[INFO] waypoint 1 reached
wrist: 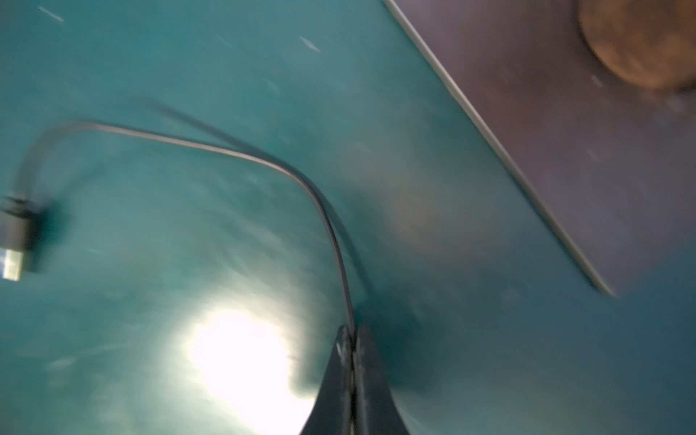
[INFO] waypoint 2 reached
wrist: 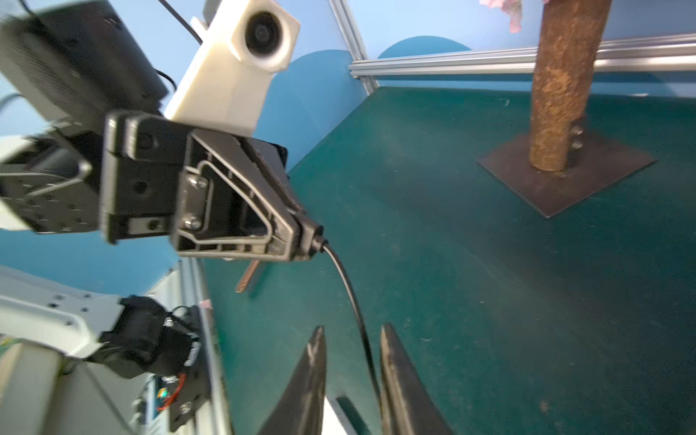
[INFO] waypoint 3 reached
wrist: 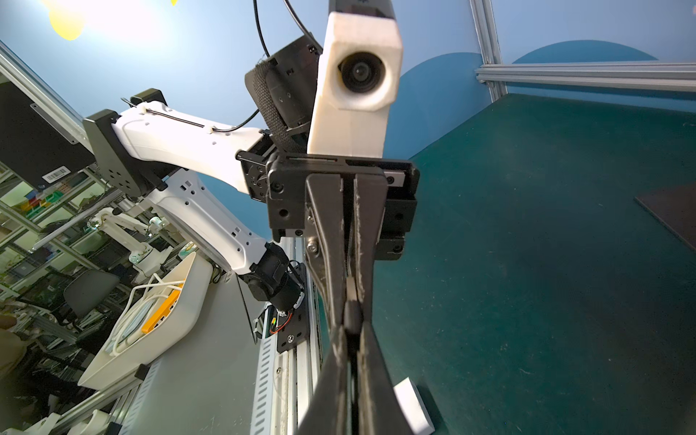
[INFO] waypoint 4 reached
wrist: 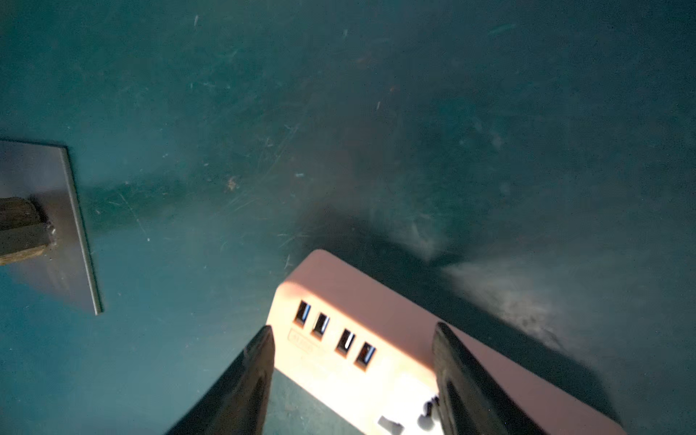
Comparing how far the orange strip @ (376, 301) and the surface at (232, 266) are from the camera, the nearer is the orange strip @ (376, 301).
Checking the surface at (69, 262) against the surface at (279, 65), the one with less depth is the surface at (279, 65).
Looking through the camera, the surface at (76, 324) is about 24.8 centimeters away.
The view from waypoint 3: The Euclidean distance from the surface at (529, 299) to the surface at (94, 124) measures 60.1 centimeters.
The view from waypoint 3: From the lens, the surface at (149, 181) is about 35.4 centimeters away.
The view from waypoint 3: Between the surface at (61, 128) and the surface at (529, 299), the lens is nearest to the surface at (529, 299).
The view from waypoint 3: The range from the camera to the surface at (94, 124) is 30.6 centimeters.
